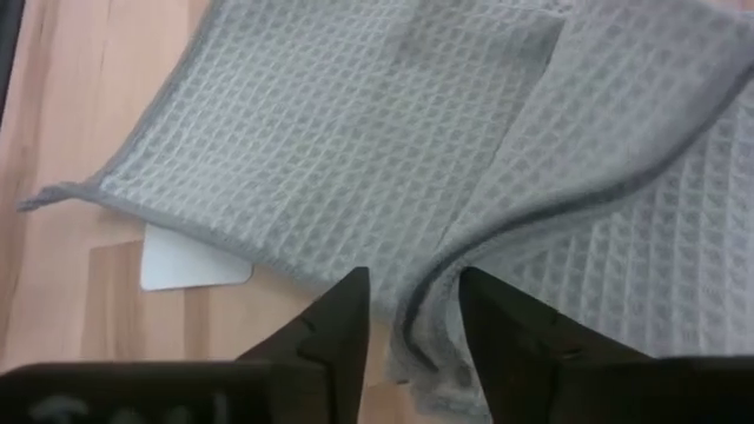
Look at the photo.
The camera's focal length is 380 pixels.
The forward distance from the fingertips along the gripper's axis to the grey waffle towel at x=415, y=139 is 7.4 centimeters.
